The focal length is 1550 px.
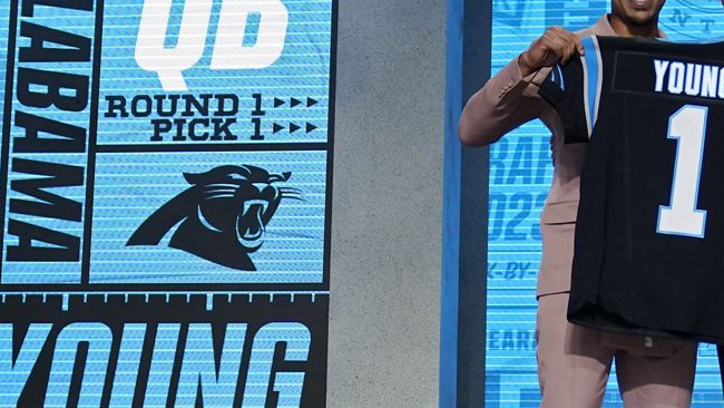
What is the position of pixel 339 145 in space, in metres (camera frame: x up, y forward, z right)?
(0.18, 4.82, -0.07)

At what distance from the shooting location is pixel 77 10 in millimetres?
5071

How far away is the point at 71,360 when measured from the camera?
4921mm

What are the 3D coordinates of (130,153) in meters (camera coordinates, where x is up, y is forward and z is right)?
(0.16, 4.99, -0.74)

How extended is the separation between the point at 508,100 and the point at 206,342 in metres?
1.89

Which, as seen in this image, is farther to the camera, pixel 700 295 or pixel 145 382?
pixel 145 382

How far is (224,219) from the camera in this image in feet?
16.1

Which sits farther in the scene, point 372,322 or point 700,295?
point 372,322

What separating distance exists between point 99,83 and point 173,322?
0.82 meters

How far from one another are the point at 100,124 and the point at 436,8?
1.15m

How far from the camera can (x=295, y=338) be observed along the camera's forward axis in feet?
15.8

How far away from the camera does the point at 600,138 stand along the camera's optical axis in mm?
3252

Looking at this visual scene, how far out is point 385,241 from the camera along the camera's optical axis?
4.73 metres

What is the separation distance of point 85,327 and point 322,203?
2.78 feet

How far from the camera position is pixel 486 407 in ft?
16.3

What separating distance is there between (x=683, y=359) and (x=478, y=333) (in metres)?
1.83

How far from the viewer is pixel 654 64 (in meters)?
3.27

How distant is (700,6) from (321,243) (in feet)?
4.78

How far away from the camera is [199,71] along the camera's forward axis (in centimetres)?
499

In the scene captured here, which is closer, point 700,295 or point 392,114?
point 700,295

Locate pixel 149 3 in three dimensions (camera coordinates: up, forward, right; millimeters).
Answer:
(650, 5042, -689)
